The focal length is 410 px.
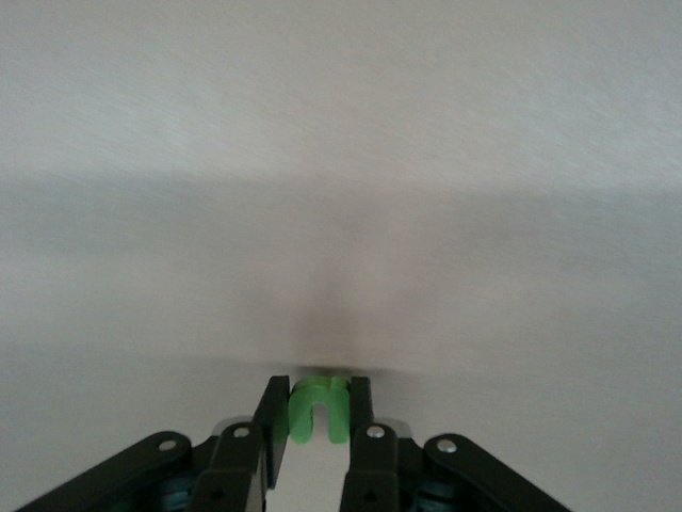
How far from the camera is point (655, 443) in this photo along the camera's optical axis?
0.161 metres

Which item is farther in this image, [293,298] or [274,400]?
[293,298]

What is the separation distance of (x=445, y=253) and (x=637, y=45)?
0.302ft

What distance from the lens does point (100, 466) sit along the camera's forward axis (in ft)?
0.332

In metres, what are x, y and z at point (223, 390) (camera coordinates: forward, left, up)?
(0.171, 0.050, -0.054)

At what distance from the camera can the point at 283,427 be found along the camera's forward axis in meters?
0.146

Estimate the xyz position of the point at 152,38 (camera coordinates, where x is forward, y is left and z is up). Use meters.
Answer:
(0.147, 0.069, 0.079)

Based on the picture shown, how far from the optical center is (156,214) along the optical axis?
0.159 m

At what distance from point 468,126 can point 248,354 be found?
0.120 meters

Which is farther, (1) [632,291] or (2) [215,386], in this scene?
(2) [215,386]

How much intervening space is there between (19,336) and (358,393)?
146 mm

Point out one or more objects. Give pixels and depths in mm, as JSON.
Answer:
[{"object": "small green letter", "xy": [303, 414], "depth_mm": 149}]

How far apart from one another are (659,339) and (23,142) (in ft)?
0.828

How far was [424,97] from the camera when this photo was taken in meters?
0.143

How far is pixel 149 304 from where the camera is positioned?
166 mm

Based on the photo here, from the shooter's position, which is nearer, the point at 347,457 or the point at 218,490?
the point at 218,490

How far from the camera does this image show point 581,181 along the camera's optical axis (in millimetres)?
145

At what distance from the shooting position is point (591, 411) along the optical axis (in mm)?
160
